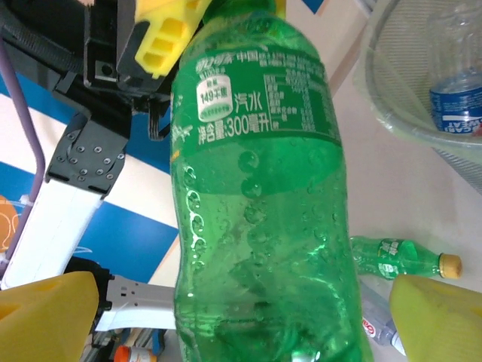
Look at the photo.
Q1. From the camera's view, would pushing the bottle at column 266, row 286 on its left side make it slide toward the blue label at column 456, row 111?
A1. yes

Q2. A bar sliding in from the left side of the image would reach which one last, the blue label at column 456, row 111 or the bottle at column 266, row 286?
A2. the blue label

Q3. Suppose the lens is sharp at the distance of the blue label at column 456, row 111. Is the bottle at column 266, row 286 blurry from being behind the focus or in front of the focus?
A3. in front of the focus

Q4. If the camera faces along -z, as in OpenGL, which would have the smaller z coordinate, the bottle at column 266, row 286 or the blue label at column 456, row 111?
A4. the blue label

